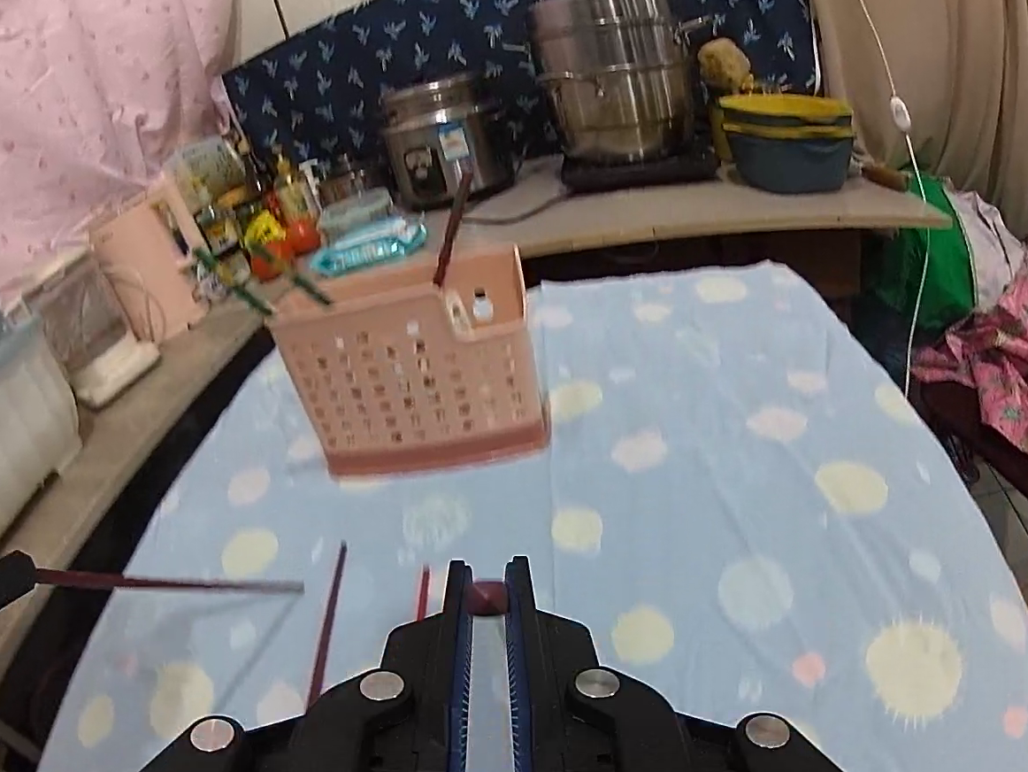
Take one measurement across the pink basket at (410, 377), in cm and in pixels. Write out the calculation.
Real size ≈ 16.2 cm
Edge pixels: (389, 266), (429, 468)
Size in pixels = √((429 − 389)² + (468 − 266)²) = 206 px
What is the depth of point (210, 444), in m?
0.55
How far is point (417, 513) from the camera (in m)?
0.40
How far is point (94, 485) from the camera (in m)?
0.48
